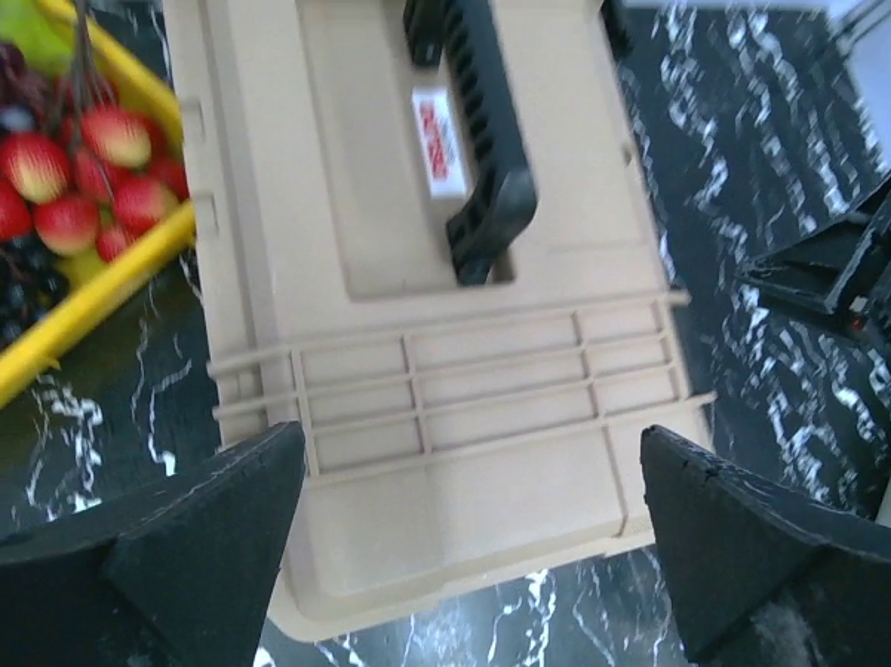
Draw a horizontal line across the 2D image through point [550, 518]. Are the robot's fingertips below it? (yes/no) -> No
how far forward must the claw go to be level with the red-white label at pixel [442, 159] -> 18.9 cm
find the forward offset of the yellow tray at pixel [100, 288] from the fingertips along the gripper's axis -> 18.6 cm
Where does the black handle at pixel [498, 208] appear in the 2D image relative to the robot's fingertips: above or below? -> Above
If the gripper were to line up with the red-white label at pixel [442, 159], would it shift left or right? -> Left
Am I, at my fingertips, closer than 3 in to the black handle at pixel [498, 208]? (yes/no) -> No
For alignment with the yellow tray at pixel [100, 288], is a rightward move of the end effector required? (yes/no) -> No
